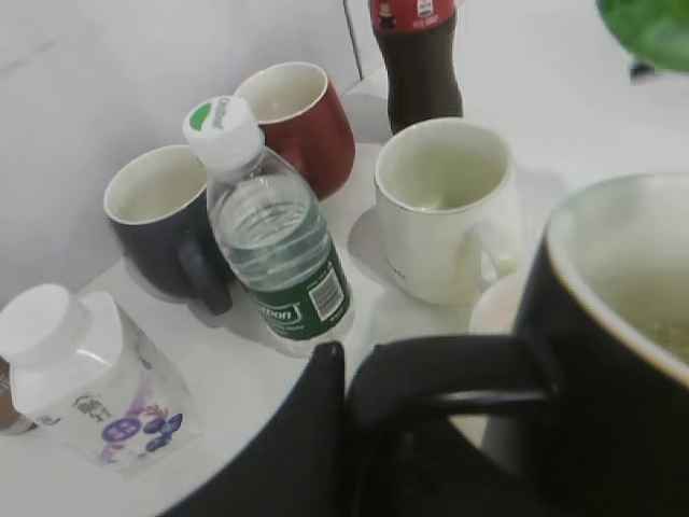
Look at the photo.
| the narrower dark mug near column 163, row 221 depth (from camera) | 0.335 metres |
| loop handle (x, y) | column 452, row 372 |
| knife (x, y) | knife not found |
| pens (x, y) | not in the image |
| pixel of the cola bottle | column 420, row 59 |
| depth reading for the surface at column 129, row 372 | 0.269 metres |
